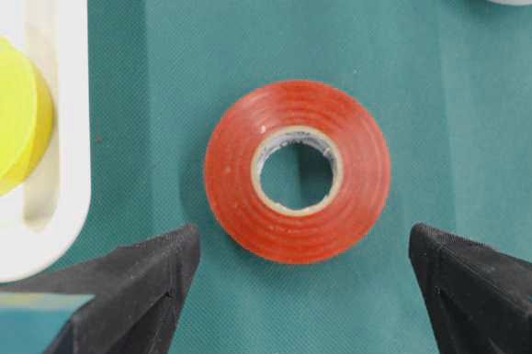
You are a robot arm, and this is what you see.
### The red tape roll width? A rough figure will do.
0.07 meters.

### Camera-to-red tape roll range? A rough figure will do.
0.23 meters.

